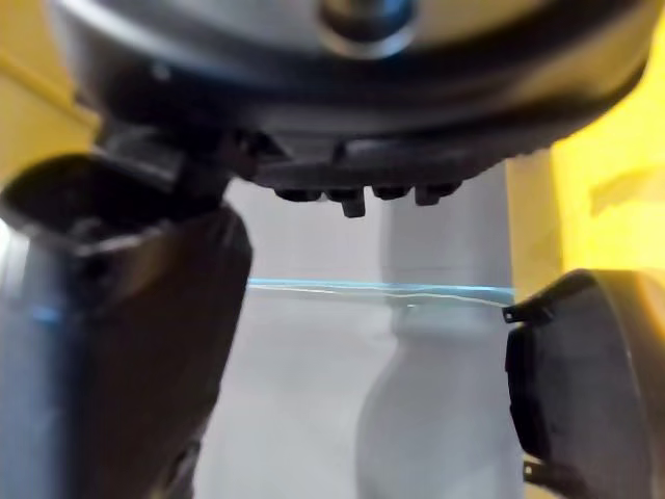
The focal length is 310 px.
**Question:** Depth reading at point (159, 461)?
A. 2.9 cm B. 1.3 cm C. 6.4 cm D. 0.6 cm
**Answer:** C

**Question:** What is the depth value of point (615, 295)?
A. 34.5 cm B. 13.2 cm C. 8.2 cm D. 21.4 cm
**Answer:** C

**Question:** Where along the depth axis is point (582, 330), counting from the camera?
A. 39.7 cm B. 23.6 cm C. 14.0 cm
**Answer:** C

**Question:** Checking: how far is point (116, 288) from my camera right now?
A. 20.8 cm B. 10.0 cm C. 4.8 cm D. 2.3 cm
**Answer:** C

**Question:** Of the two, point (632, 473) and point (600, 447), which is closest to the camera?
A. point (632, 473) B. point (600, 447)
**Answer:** A

